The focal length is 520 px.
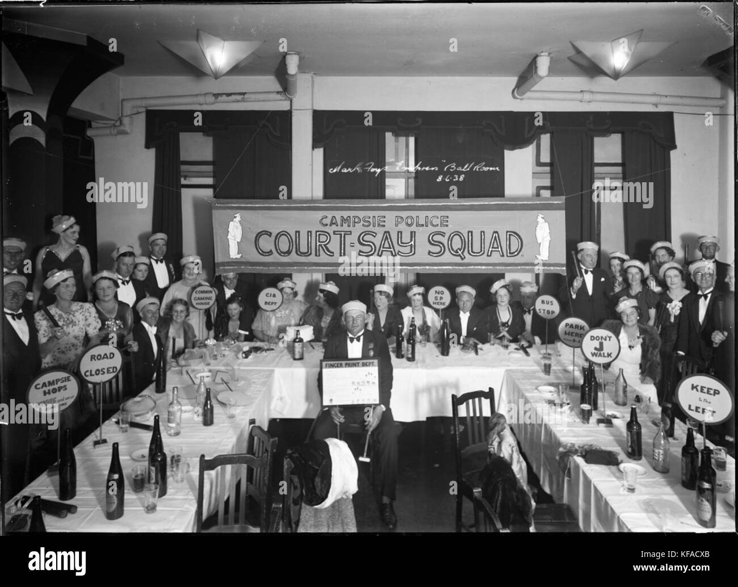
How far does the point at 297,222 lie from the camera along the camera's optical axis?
4328 mm

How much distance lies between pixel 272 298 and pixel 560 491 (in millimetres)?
2778

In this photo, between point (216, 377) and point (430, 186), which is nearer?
point (216, 377)

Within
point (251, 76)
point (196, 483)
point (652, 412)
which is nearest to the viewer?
point (196, 483)

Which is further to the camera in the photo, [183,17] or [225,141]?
[225,141]

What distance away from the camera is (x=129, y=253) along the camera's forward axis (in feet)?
13.8

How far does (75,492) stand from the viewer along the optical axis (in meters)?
2.21

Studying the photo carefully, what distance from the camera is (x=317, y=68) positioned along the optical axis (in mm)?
3705

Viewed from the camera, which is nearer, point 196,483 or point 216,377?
point 196,483

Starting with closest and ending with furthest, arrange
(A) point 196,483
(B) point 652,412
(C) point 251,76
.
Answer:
(A) point 196,483
(B) point 652,412
(C) point 251,76

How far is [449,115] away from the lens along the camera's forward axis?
3.92 meters

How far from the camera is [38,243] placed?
3.37 metres

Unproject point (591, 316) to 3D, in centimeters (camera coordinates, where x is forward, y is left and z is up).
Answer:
(451, -193, -20)

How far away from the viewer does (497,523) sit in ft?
6.39

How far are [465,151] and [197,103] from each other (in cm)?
206

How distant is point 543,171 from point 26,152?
147 inches

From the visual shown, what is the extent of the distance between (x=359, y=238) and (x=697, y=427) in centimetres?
272

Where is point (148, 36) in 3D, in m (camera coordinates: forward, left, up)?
(3.30, 1.40, 1.63)

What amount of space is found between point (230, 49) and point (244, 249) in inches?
67.1

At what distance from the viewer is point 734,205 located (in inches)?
110

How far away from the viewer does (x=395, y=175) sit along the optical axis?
4352mm

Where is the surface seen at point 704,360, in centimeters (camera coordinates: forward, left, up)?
(401, -259, -52)

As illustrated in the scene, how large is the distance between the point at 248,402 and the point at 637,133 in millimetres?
3389
